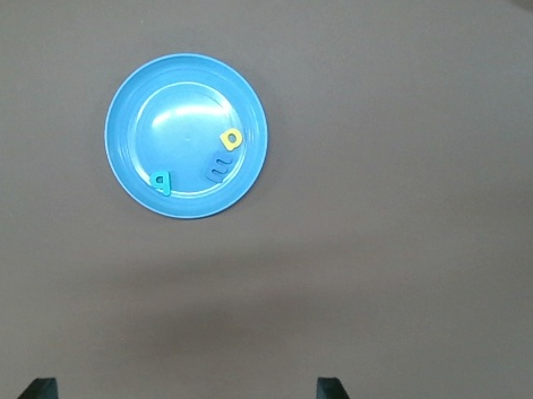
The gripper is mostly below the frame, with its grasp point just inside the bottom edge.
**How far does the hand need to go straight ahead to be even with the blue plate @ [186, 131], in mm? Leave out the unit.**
397

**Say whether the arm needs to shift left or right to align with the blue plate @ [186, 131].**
left

